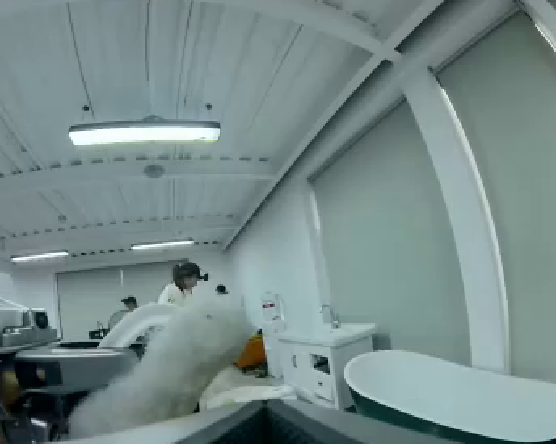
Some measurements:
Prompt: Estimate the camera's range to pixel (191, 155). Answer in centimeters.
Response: 274.1

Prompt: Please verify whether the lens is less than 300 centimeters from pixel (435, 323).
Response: yes

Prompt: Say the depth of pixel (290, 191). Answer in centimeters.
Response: 321.2

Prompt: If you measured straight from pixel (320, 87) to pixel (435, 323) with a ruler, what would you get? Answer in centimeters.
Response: 215.0

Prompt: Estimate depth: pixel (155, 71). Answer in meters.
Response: 1.647

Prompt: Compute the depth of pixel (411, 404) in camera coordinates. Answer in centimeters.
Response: 119.5

